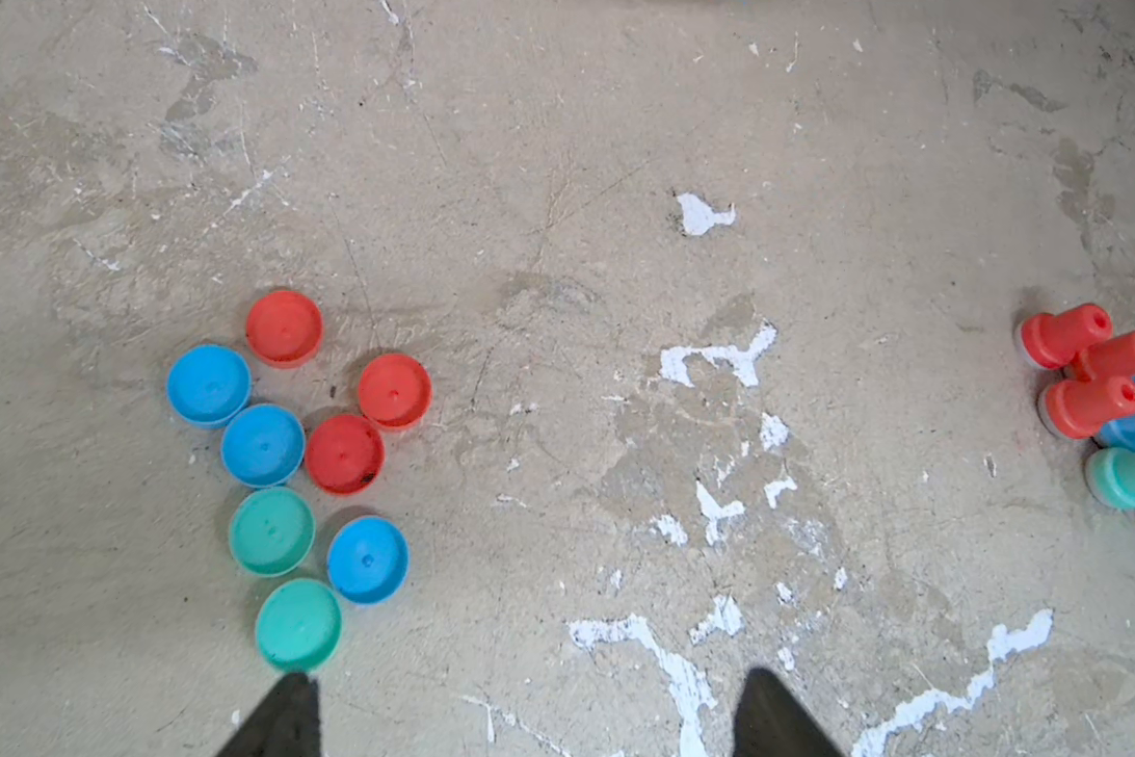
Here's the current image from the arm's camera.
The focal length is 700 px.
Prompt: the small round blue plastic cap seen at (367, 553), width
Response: 3 centimetres

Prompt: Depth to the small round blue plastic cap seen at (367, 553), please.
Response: 23 centimetres

